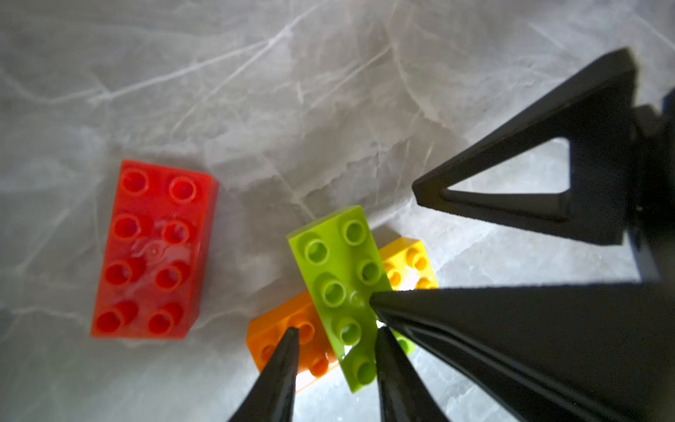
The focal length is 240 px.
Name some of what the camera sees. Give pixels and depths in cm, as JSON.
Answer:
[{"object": "orange brick", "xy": [262, 337], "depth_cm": 10.3}]

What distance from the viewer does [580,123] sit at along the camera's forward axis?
0.076 meters

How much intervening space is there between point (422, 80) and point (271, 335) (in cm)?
15.9

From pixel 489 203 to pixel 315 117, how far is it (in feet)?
0.318

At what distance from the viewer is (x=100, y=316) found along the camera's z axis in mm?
85

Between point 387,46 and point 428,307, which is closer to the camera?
point 428,307

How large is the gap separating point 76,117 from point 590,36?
34.9cm

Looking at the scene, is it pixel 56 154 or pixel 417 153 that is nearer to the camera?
pixel 56 154

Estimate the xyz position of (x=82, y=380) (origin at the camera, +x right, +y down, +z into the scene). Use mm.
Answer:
(-109, 69, 102)

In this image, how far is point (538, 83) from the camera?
0.178 m

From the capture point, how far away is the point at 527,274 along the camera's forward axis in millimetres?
173

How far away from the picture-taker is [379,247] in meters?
0.140

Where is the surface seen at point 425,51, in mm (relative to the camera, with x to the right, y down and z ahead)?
(57, -94, 151)

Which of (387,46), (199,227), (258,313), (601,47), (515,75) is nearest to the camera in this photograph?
(199,227)

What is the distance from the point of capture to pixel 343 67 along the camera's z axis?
136mm

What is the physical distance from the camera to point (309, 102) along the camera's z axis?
0.130m

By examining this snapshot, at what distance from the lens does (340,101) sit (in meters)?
0.135

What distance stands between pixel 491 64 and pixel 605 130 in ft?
0.389
